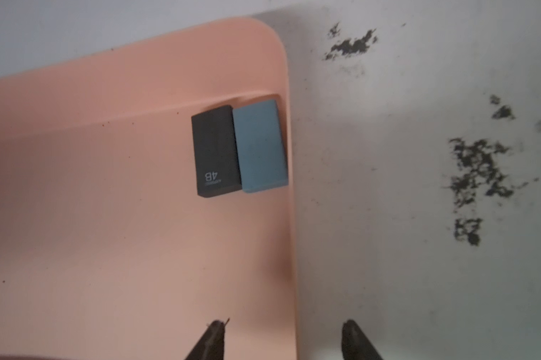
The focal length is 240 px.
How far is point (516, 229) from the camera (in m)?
0.106
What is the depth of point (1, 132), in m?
0.181
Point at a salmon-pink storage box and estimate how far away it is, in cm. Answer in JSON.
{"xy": [95, 265], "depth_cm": 14.9}
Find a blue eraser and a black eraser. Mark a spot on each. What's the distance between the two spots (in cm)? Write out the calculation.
Blue eraser: pixel (255, 117), depth: about 13.0 cm
Black eraser: pixel (217, 165), depth: about 12.9 cm
Offset in the image plane: about 3.1 cm
Depth offset = 13.0 - 12.9 = 0.1 cm
Total distance = sqrt(offset in the image plane^2 + depth offset^2) = sqrt(3.1^2 + 0.1^2) = 3.1 cm
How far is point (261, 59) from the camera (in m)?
0.120
